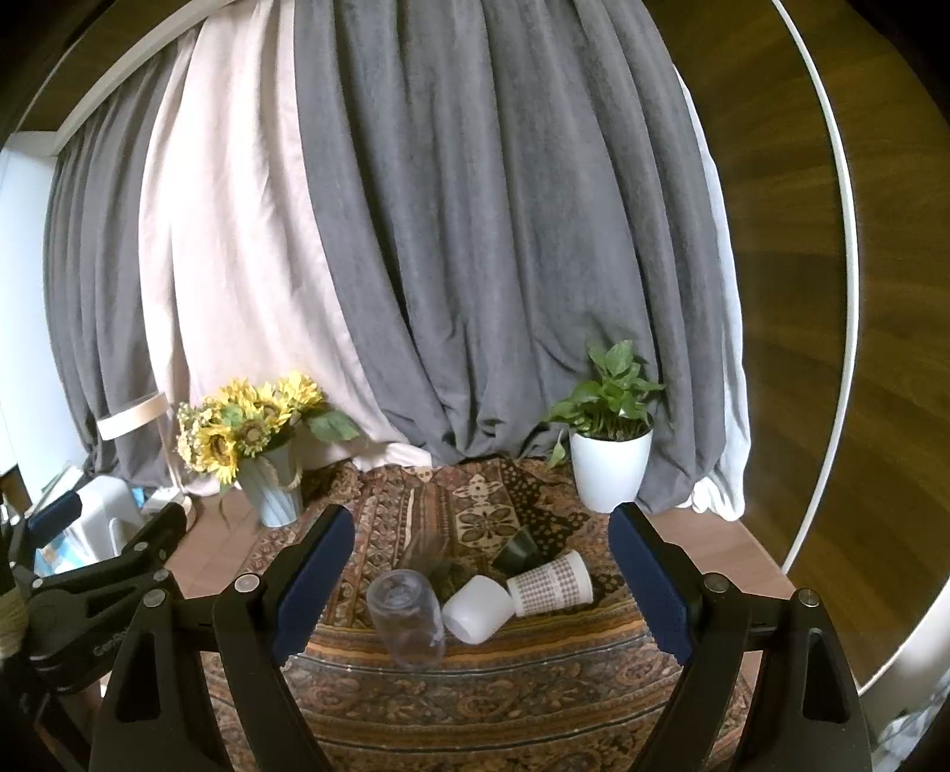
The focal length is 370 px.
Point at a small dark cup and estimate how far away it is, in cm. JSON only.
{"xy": [518, 551], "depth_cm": 45.9}
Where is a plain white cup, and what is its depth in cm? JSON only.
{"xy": [478, 609], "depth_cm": 36.4}
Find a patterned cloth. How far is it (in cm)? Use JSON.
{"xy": [475, 701], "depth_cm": 29.3}
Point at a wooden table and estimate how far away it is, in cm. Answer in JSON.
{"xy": [713, 553], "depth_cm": 44.9}
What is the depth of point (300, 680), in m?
0.30
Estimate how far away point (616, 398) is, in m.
0.49
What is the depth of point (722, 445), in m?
0.51
